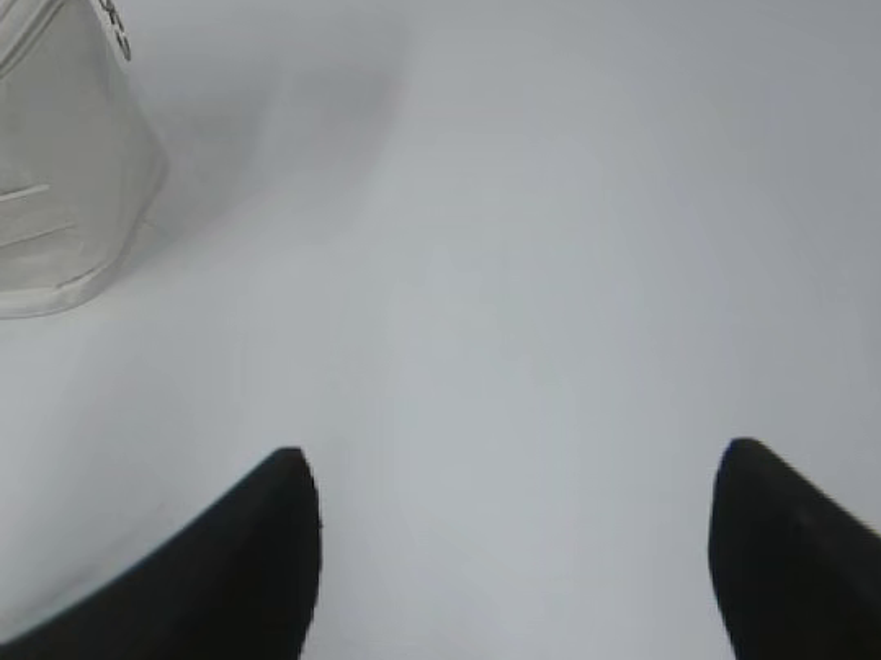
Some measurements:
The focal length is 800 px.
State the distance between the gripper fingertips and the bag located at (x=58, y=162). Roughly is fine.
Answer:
about 35 centimeters
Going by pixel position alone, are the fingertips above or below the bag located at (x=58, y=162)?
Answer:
below
